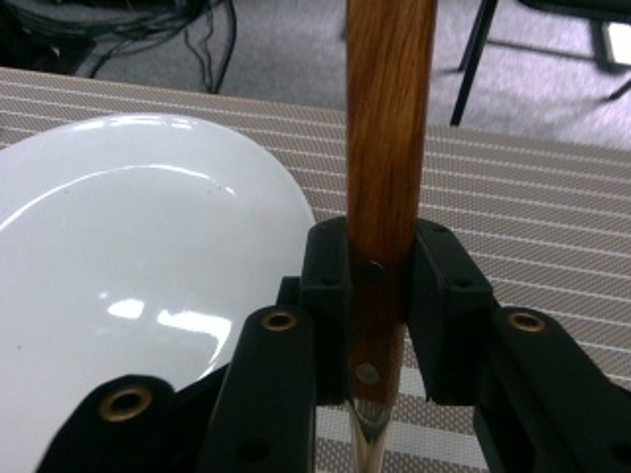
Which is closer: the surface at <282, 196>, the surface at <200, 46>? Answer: the surface at <282, 196>
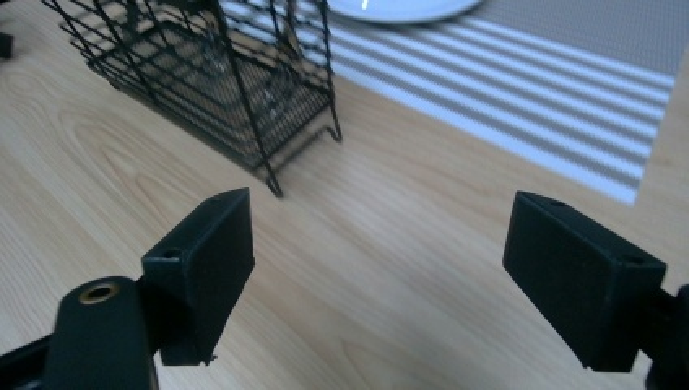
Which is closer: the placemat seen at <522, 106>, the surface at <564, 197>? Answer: the surface at <564, 197>
